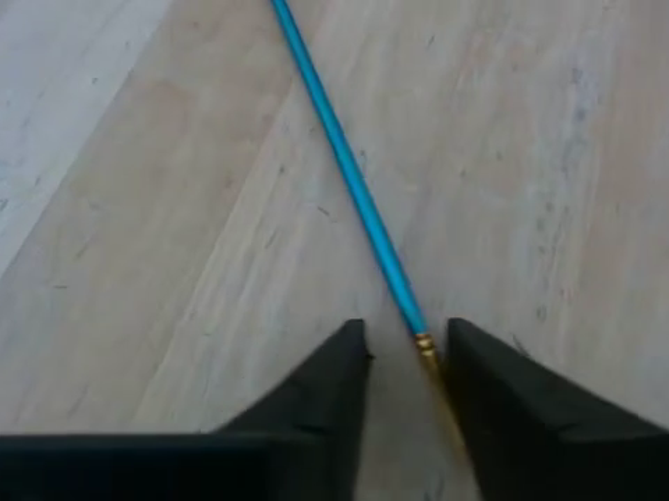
What's the 3D distance the spot at [261, 302] to the spot at [516, 444]? A rough figure will do.
52 mm.
How far off is the spot at [162, 408] from whoever took this picture? A rough figure will do.
87 mm.
Who's closer to the camera, the spot at [516, 444] or the spot at [77, 301]?
The spot at [516, 444].
What's the depth to the spot at [396, 319]? A rough figure will do.
90 mm.
Estimate depth: the spot at [236, 35]. A rough figure will do.
106 mm.
What's the z-distance of the spot at [261, 302] from the camera? A rough figure will do.
91 mm.
